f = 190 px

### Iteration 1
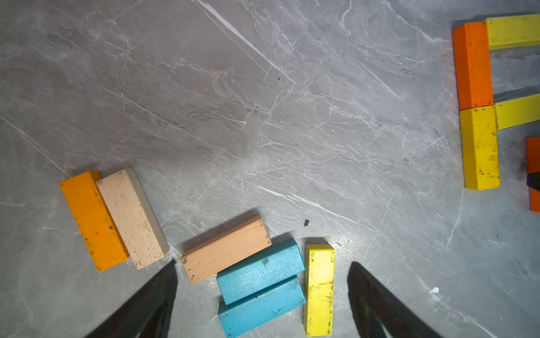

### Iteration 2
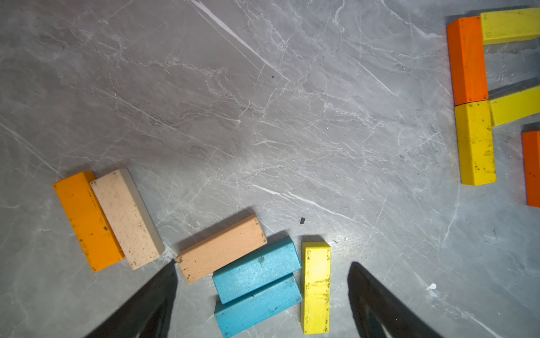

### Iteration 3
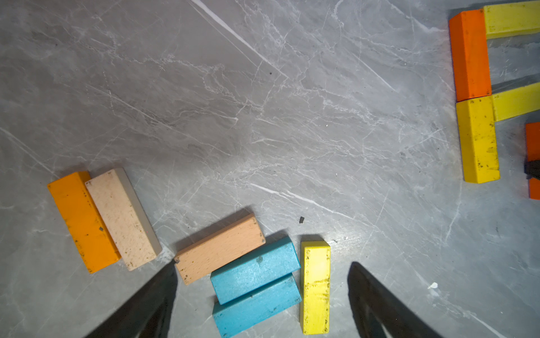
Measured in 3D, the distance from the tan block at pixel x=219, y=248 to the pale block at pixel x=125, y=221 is 91 millimeters.
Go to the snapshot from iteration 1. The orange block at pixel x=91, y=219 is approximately 30 millimeters in width.
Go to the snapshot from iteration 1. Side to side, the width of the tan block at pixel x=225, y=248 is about 32 millimeters.
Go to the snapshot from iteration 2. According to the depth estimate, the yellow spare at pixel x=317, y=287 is 204 millimeters from the camera.
